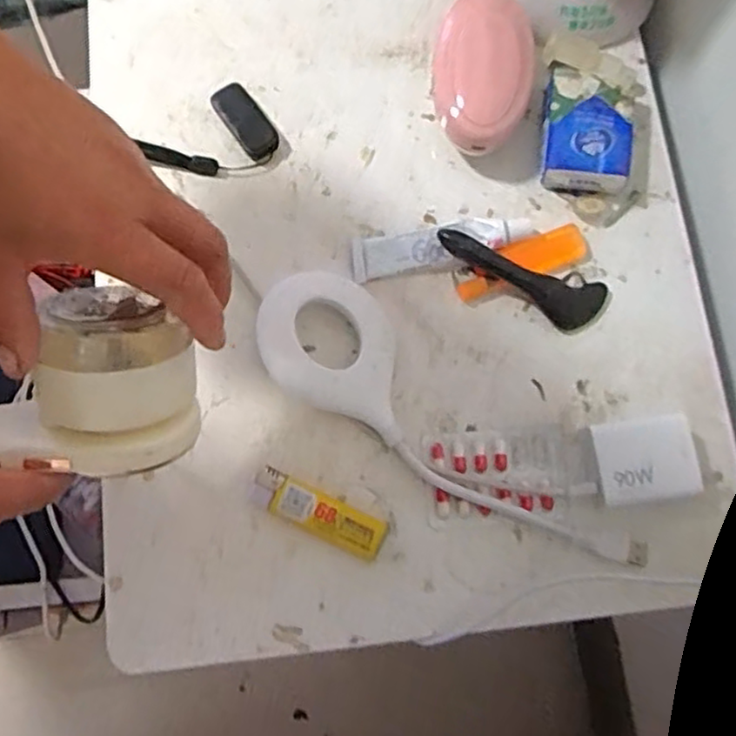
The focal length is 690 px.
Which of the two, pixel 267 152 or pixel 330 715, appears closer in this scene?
pixel 267 152

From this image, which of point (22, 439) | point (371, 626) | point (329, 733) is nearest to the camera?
point (22, 439)

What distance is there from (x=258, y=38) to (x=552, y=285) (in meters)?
0.27

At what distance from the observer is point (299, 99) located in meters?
0.47

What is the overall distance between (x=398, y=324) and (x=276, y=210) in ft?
0.36

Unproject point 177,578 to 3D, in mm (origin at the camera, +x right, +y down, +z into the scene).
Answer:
(-111, 123, 402)

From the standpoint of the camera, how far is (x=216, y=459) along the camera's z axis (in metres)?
0.42

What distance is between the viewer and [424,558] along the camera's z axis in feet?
1.33

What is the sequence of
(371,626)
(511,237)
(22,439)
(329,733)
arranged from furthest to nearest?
(329,733) > (511,237) > (371,626) > (22,439)

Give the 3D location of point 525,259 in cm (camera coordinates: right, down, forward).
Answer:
(10.0, -6.9, 43.9)

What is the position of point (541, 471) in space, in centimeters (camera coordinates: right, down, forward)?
(10.4, 6.2, 41.3)

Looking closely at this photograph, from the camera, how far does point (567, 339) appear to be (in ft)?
1.43

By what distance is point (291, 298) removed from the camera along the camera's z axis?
416mm

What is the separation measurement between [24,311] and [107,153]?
6.7 centimetres

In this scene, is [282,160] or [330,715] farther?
[330,715]

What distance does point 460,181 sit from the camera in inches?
18.09

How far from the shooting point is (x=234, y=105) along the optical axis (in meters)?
0.46

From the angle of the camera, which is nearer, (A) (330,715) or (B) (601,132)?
(B) (601,132)

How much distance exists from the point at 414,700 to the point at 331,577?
0.51 meters

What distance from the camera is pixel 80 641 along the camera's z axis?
822mm

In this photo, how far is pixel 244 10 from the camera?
0.49 m

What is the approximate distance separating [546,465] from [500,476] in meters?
0.03

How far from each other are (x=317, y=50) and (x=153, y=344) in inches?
11.46
